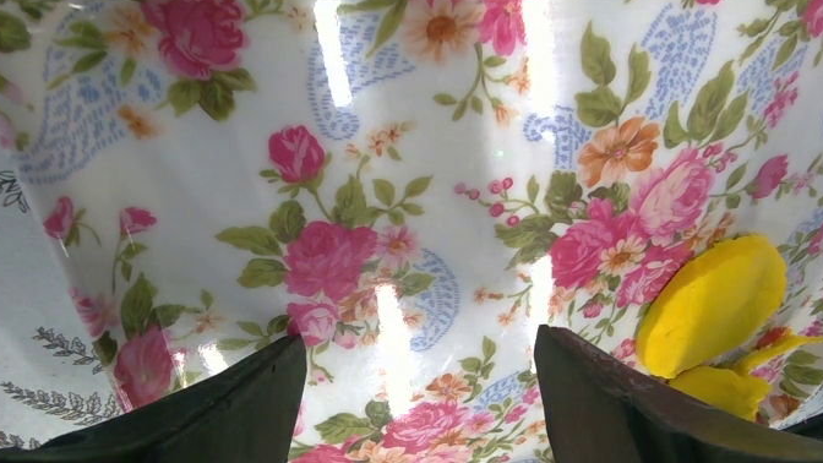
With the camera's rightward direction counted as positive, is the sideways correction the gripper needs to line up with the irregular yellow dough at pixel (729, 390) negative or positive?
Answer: positive
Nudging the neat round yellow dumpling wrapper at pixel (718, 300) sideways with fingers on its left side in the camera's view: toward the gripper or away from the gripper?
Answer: away from the gripper
